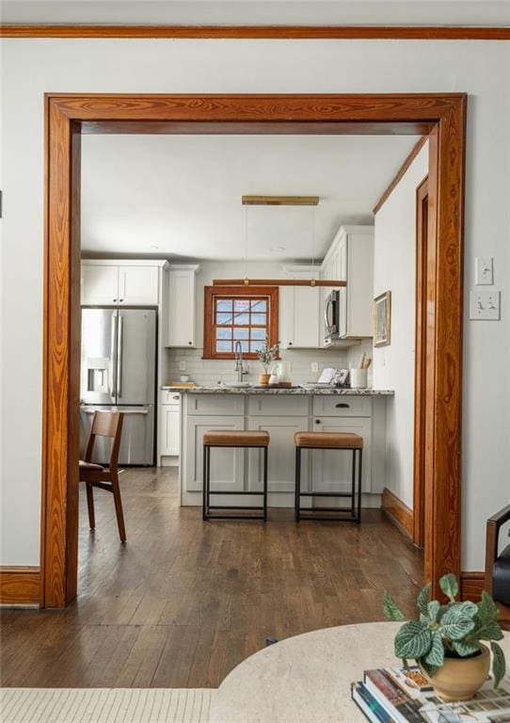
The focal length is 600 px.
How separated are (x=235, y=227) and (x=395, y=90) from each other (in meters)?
3.72

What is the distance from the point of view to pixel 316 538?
12.9 feet

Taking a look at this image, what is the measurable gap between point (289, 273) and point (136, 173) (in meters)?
3.49

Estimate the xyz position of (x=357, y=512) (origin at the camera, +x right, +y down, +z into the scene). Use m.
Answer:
(0.79, 1.16, 4.60)

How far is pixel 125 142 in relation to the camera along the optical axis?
13.5ft

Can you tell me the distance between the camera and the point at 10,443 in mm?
2711

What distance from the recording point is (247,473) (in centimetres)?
471

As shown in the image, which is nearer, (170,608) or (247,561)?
(170,608)

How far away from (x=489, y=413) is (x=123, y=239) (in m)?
5.21

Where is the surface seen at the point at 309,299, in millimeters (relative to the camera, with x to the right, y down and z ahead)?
(706, -804, 7785)

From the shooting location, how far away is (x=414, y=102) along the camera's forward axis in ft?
8.73

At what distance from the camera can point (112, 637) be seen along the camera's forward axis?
237 cm

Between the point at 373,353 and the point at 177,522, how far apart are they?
2.50m

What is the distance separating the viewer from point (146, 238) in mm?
6836

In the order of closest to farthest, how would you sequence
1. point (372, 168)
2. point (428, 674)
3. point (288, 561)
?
point (428, 674) → point (288, 561) → point (372, 168)

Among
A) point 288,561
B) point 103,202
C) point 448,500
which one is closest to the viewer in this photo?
point 448,500

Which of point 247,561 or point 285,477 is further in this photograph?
point 285,477

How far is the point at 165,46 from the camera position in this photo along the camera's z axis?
271cm

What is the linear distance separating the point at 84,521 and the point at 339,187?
10.8 ft

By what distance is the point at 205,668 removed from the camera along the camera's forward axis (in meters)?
2.10

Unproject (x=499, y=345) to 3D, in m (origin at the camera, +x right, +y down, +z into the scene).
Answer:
(1.09, -0.07, 2.67)

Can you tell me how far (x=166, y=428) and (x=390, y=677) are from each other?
20.7 feet
